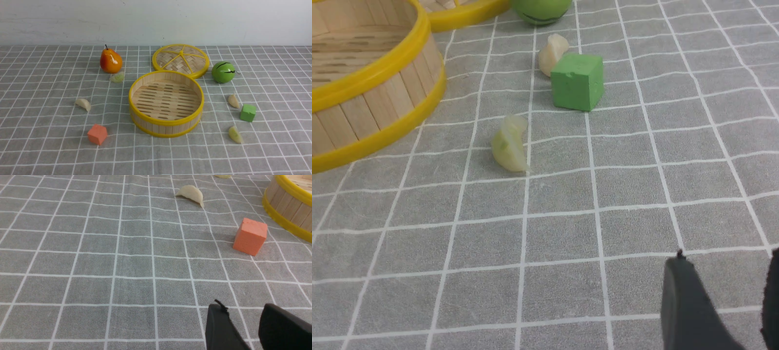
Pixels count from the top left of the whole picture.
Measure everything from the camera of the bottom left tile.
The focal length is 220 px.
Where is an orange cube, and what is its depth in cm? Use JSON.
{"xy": [250, 236], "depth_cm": 30.5}
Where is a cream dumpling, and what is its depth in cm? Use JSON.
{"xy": [189, 195], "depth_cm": 41.6}
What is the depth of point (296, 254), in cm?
34.6
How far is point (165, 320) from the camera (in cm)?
23.3
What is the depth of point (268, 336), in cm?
10.5
